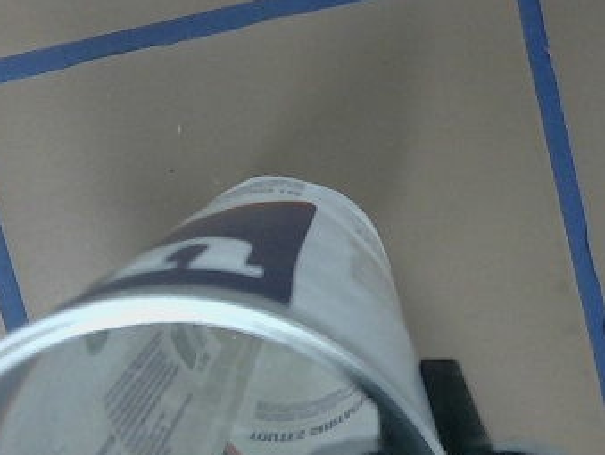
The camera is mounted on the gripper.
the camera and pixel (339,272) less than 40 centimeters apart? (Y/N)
Y.
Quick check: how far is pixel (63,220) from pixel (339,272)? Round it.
21 centimeters.
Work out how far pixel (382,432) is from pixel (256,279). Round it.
3 centimeters.
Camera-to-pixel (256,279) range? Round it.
14 centimeters.
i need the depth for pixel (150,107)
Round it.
35 centimeters.
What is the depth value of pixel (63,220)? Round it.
35 centimeters.
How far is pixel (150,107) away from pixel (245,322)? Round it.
23 centimeters.
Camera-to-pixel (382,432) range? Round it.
13 centimeters.
